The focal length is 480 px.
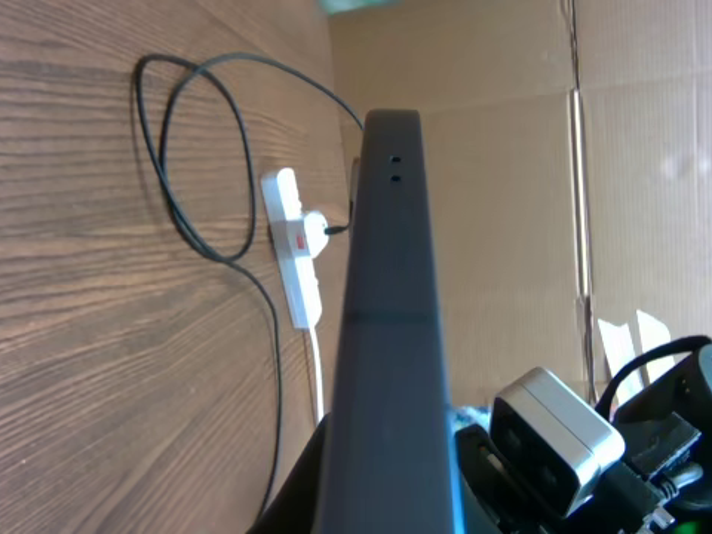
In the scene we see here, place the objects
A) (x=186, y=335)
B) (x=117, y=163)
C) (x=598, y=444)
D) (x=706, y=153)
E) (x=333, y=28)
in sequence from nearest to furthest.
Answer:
1. (x=598, y=444)
2. (x=117, y=163)
3. (x=186, y=335)
4. (x=706, y=153)
5. (x=333, y=28)

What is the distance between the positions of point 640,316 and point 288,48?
30.74 inches

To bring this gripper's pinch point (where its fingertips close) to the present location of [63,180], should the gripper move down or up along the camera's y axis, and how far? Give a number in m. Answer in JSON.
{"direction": "up", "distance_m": 0.087}

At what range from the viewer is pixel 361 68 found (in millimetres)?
932

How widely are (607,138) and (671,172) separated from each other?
4.89 inches

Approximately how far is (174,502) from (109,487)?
29.8 centimetres

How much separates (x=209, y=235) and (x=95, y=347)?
0.17 metres

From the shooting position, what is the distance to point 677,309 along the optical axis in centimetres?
87.8

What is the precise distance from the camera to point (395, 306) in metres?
0.08

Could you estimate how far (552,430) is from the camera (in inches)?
6.71

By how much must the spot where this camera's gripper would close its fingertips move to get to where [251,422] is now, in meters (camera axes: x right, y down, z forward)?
(-0.109, 0.129, 0.410)

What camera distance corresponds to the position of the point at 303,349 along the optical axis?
0.67m

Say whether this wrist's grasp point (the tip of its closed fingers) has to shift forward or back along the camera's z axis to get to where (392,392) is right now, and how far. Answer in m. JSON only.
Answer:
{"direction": "back", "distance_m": 0.029}

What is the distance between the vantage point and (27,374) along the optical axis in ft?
0.86

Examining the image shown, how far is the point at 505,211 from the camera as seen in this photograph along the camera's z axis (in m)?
0.92

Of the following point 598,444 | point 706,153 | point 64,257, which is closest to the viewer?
point 598,444

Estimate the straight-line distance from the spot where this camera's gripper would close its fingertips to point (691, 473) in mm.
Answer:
200

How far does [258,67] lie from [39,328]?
17.03 inches

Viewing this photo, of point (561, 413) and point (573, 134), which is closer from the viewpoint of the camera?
point (561, 413)

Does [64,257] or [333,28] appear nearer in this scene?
[64,257]

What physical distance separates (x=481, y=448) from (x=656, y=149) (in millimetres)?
821

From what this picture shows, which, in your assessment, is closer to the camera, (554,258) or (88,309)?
(88,309)

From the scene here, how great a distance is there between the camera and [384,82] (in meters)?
0.93

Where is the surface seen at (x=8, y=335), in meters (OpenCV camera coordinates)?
(-0.184, 0.037, 0.254)

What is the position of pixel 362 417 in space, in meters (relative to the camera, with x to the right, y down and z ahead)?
(0.001, 0.020, 0.063)

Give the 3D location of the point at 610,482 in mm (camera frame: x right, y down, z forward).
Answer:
(86, 73, 161)

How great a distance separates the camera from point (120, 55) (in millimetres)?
354
